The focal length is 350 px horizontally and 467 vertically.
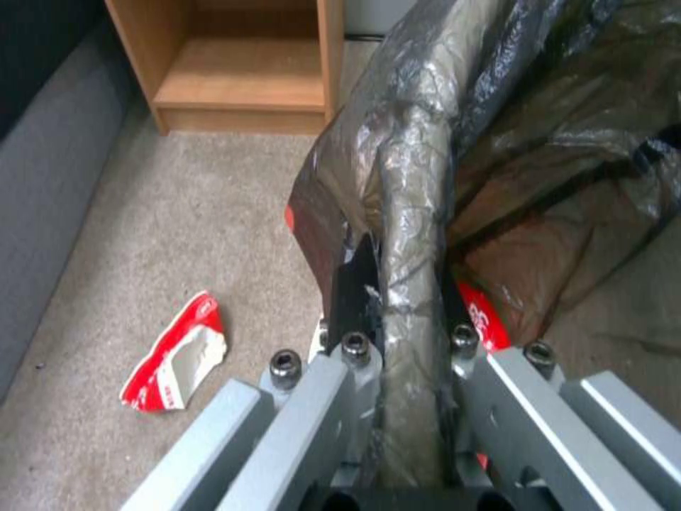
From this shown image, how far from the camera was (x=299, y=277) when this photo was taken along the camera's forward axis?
604 millimetres

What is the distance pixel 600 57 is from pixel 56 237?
0.766 meters

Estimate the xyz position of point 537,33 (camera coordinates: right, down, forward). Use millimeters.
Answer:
(70, -60, 120)

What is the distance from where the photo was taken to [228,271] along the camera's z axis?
618 millimetres

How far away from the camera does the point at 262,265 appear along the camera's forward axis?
62.1cm

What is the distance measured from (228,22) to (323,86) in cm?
37.6

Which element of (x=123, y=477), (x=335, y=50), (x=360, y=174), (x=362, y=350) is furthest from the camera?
(x=335, y=50)

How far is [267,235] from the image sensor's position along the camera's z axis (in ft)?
2.134

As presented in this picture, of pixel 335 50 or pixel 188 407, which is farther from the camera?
pixel 335 50

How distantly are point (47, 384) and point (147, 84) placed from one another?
0.465 metres

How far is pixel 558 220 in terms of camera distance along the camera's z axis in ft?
0.737

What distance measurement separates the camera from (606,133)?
19.3 centimetres

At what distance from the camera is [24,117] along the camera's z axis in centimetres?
53.7

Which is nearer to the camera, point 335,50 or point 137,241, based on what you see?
point 137,241

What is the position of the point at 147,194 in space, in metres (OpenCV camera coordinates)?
(-0.395, -0.102, 0.709)

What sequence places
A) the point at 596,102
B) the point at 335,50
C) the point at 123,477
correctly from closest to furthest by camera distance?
the point at 596,102
the point at 123,477
the point at 335,50

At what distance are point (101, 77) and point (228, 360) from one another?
1.797 feet

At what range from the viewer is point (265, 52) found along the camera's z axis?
810mm

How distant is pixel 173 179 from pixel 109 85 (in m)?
0.219

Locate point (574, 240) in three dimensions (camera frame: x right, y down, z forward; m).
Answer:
(0.154, -0.010, 0.223)

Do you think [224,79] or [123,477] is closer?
[123,477]

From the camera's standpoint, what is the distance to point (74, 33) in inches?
24.46

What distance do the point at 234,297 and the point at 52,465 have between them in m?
0.301
